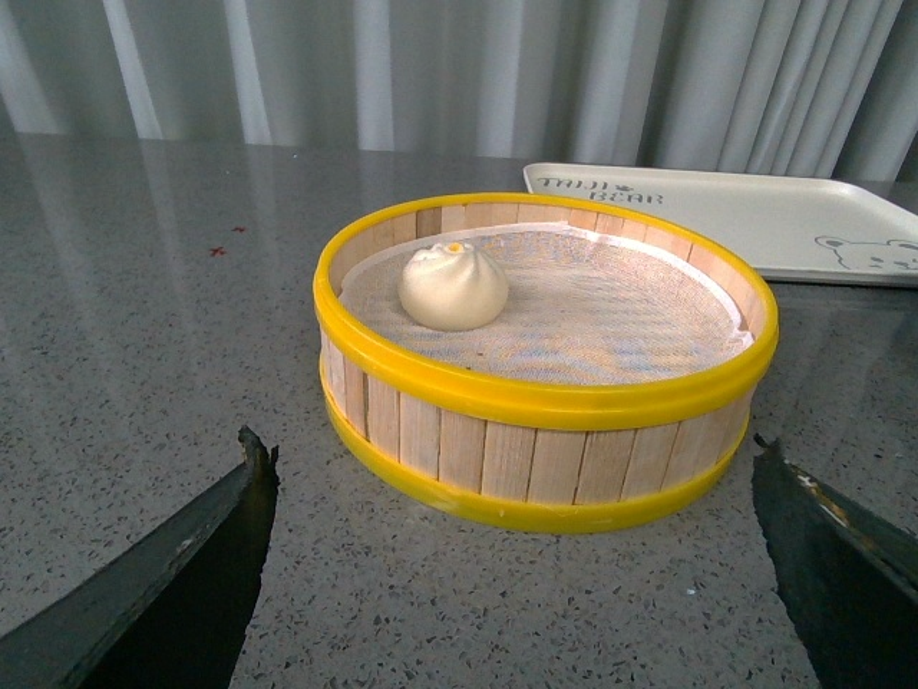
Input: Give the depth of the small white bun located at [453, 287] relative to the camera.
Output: 287 millimetres
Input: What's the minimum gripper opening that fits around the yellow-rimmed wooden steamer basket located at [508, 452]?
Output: 173 millimetres
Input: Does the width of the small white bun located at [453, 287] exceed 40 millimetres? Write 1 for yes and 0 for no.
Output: 1
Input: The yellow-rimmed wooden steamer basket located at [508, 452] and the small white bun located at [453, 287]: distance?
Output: 109 millimetres
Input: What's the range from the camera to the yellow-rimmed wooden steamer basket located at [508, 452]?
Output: 205 millimetres
